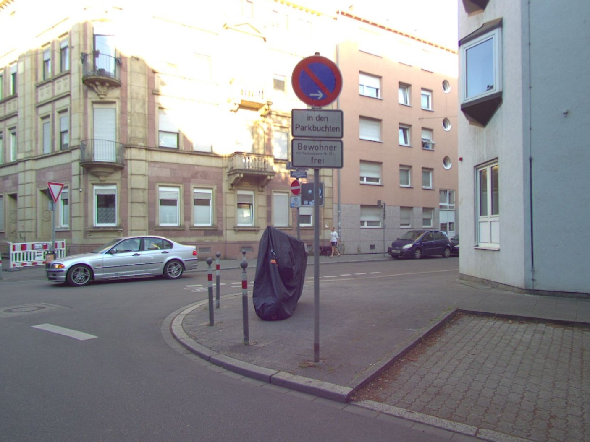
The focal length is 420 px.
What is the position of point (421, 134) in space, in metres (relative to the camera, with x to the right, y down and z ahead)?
(8.88, -5.90, 29.56)

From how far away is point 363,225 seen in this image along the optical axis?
26440mm

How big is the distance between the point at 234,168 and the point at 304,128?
1603cm

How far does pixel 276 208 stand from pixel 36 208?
12.2 m

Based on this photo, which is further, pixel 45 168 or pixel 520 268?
pixel 45 168

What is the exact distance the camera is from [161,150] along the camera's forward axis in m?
19.2

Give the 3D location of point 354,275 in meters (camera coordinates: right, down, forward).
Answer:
(2.13, 1.92, 15.04)

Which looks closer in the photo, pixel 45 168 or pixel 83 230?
pixel 83 230

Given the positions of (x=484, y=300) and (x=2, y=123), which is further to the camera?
(x=2, y=123)

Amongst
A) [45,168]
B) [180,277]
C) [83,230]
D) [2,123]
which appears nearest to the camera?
[180,277]

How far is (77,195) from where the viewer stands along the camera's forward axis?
18.3 m

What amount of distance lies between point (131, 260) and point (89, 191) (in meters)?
7.52

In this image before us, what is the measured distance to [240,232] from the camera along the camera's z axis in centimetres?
2128

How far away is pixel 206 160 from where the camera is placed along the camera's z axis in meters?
20.5

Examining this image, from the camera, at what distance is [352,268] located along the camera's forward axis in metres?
18.1

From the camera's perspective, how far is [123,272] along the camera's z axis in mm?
12218

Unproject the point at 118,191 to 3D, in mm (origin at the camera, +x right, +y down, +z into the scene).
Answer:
(-7740, -1248, 18263)

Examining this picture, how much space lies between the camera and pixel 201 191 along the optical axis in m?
20.5

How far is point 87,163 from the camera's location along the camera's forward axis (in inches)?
680

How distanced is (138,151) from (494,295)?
51.0 ft

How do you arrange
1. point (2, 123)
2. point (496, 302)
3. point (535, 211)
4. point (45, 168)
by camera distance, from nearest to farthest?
point (496, 302) → point (535, 211) → point (45, 168) → point (2, 123)

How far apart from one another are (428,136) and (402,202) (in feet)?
18.2

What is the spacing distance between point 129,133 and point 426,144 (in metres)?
20.7
